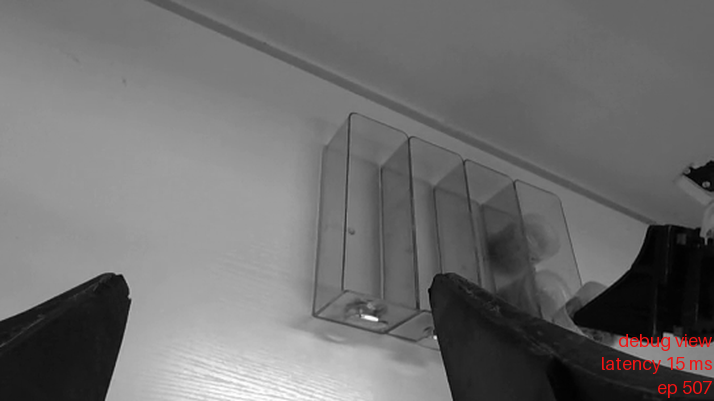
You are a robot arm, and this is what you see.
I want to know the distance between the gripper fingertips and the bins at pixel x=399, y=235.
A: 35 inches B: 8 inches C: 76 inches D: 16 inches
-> D
